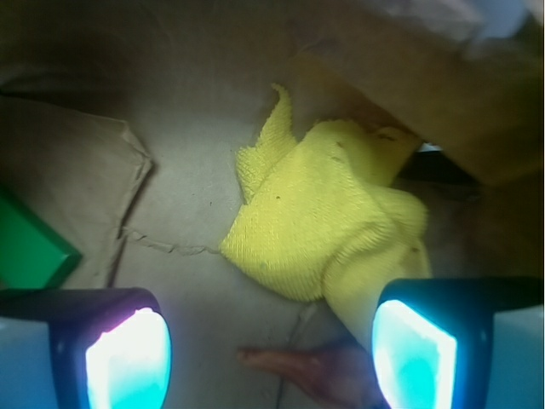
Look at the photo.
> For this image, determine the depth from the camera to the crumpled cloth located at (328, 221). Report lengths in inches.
4.5 in
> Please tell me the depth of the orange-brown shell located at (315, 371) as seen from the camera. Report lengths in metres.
0.135 m
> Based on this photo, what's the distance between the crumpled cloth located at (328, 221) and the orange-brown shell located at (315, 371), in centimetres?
7.7 cm
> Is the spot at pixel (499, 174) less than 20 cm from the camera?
yes
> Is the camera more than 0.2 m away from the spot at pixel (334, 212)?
no
